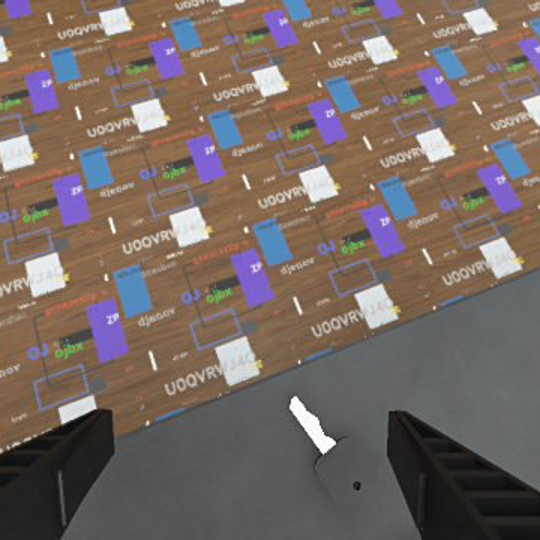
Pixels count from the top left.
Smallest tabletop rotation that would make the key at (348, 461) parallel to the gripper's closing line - 53°
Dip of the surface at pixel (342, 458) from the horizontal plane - 0°
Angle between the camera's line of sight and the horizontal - 72°
